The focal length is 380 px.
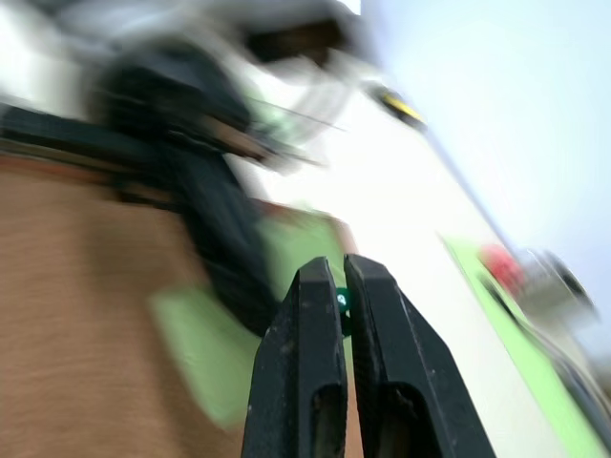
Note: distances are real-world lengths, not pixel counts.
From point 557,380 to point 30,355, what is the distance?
0.548 m

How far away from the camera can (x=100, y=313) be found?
0.617 feet

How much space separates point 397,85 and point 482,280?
1.684ft

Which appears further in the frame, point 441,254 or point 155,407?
point 441,254

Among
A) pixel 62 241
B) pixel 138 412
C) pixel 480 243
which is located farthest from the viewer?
pixel 480 243

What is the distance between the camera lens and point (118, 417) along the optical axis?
166mm

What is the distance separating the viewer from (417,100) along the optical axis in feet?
2.681

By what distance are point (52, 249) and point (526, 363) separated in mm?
499

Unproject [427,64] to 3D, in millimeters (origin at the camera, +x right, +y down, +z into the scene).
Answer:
(271, -354, 803)

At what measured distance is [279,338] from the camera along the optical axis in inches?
2.75

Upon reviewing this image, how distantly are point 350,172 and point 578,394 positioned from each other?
0.401 meters

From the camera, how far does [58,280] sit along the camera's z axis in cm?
18.7

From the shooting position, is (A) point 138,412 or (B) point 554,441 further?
(B) point 554,441

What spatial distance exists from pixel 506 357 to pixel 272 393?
1.506 ft

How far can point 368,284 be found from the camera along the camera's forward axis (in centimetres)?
7.9

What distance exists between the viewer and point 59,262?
192 mm

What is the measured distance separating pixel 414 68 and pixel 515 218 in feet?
1.284

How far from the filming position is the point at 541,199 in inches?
25.09

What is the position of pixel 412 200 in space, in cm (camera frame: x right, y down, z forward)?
(16.6, -4.2, 56.0)

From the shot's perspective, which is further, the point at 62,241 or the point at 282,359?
the point at 62,241

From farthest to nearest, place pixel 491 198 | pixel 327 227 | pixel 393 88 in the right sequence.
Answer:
pixel 393 88 > pixel 491 198 > pixel 327 227

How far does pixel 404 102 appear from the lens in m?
0.832

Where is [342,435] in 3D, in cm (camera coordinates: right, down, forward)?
(0.7, 3.6, 6.5)
